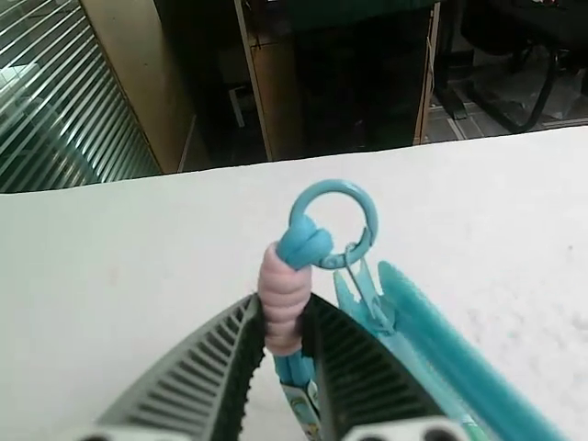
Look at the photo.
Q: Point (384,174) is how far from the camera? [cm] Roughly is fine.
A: 49 centimetres.
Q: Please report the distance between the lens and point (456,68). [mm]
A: 2315 millimetres.
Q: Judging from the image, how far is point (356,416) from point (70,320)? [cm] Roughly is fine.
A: 38 centimetres.
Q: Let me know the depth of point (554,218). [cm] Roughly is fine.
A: 41 centimetres.
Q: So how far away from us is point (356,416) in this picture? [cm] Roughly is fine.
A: 8 centimetres.
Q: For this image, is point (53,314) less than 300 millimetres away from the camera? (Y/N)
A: N.
